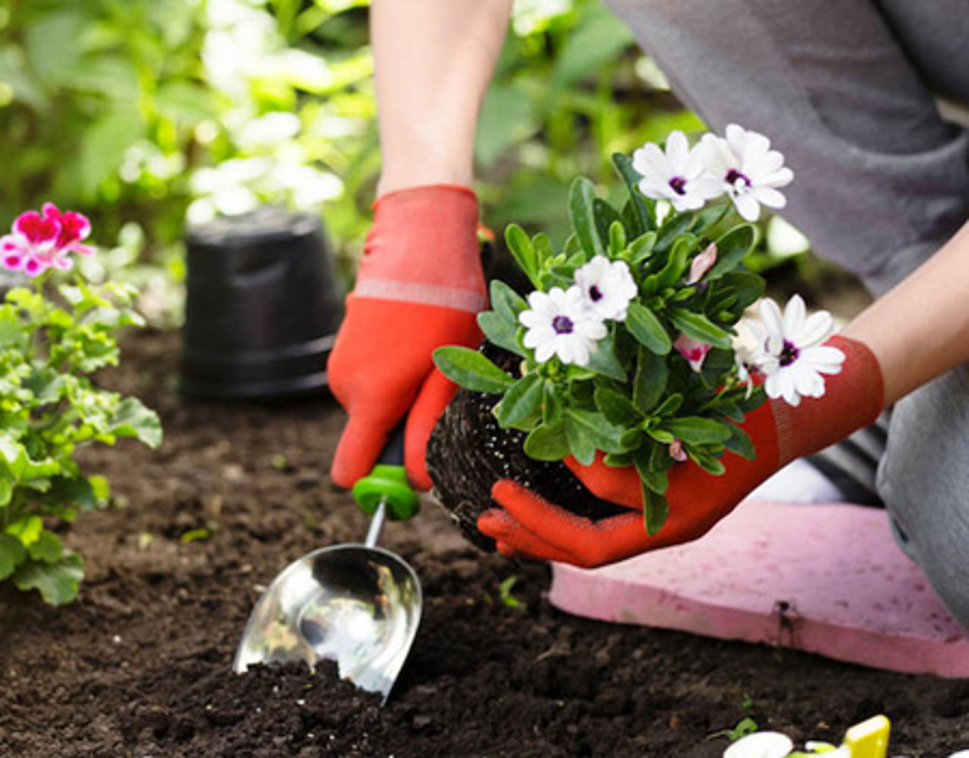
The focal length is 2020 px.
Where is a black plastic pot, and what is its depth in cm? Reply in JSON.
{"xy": [259, 306], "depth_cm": 162.0}
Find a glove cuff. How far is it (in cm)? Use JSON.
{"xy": [427, 194], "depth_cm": 118.8}
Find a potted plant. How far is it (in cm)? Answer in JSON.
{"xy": [623, 337], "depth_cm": 99.2}
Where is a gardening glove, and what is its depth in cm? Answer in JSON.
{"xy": [685, 479], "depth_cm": 104.2}
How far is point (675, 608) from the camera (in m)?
1.254
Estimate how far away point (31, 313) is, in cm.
120.1
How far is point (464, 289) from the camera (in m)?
1.174
